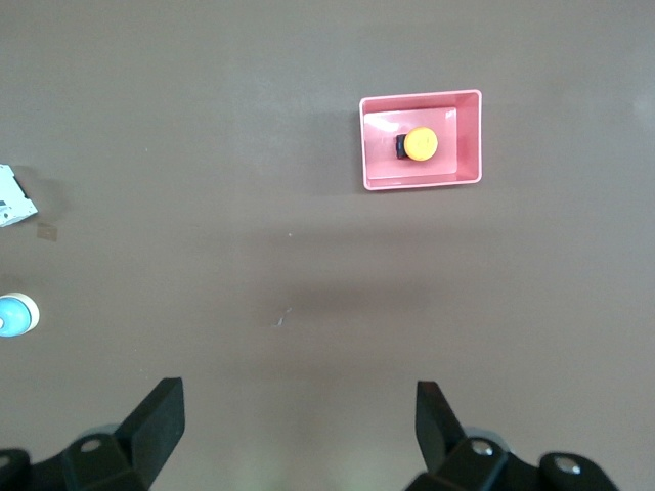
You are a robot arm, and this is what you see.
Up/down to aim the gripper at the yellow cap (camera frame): Up
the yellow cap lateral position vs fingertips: 4.8 inches to the right
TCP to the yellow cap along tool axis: 12.5 inches
